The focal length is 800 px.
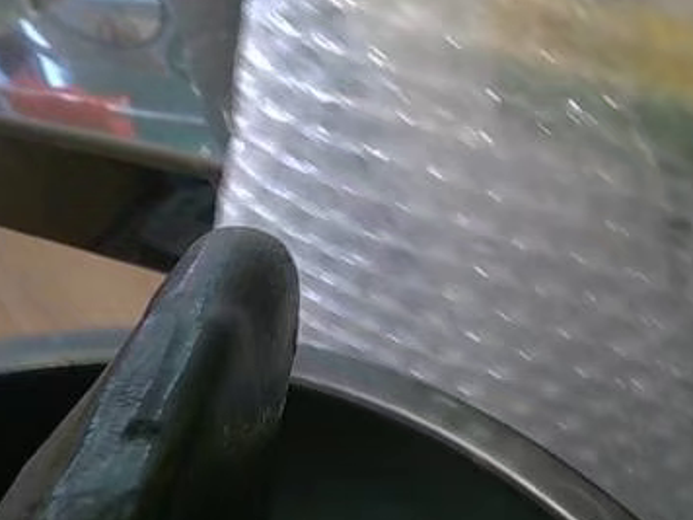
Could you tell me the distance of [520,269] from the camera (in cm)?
14.2

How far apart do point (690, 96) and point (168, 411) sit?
81 millimetres

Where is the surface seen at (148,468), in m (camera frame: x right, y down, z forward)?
(-0.015, 0.016, 0.063)

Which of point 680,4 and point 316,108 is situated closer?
point 680,4

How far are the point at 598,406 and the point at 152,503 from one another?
111 mm

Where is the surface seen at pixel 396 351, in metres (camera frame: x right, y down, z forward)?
(0.011, 0.019, 0.170)

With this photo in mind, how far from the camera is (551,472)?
0.13 meters

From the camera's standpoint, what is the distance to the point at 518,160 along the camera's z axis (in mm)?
128

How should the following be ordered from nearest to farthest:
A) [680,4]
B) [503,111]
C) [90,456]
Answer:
[90,456], [680,4], [503,111]

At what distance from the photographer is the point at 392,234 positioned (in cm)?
15.5

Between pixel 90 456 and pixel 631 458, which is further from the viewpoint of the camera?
pixel 631 458

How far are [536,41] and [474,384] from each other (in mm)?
76

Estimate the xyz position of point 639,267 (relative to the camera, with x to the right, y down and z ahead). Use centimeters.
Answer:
(4.9, 0.1, 12.8)

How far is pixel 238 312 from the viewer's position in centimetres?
8.1

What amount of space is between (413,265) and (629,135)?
0.06 m

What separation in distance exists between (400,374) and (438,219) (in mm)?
30

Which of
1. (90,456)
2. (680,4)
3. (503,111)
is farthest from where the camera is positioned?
(503,111)

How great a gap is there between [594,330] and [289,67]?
7.7 cm

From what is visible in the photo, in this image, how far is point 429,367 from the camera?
16.7 centimetres

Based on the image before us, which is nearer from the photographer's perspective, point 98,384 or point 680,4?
point 98,384

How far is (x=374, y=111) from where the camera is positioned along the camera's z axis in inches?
5.58

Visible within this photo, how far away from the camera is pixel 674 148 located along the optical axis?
0.366ft

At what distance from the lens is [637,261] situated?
5.02 inches
